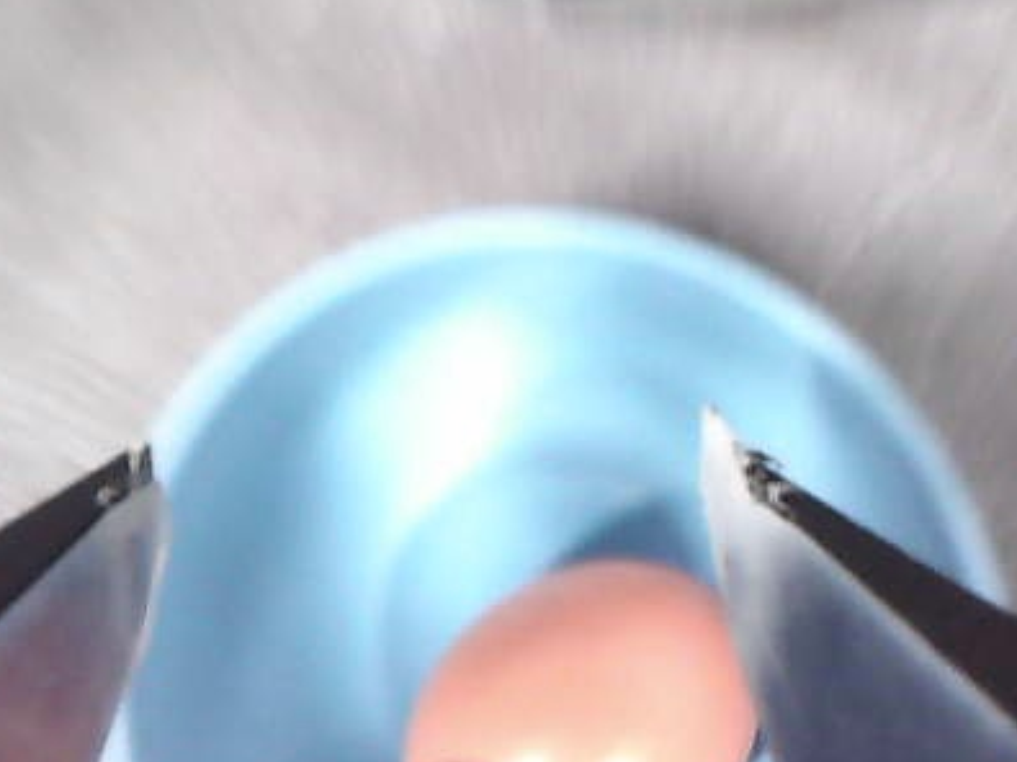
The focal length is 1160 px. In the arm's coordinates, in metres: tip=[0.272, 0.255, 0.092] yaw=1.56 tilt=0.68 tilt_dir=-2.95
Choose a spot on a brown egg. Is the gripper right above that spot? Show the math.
Brown egg: at (583, 711)
Where the gripper would land: (500, 518)
Offset right in the picture ≈ 0.014 m
Offset up in the picture ≈ -0.028 m
Picture right, in the arm's axes = (cos(yaw), sin(yaw)) = (cos(1.56), sin(1.56)) = (0.011, 1.000)
Picture up, in the arm's axes = (-sin(yaw), cos(yaw)) = (-1.000, 0.011)
Move = offset right * picture right + offset up * picture up = 0.014 * (0.011, 1.000) + (-0.028) * (-1.000, 0.011) = (0.028, 0.014) m
New position = tip + move = (0.272, 0.255) + (0.028, 0.014) = (0.300, 0.269) m
Distance to move = sqrt(0.028^2 + 0.014^2) = 0.031 m
Lined up (within 0.02 m)? 0.031 >= 0.02, so no
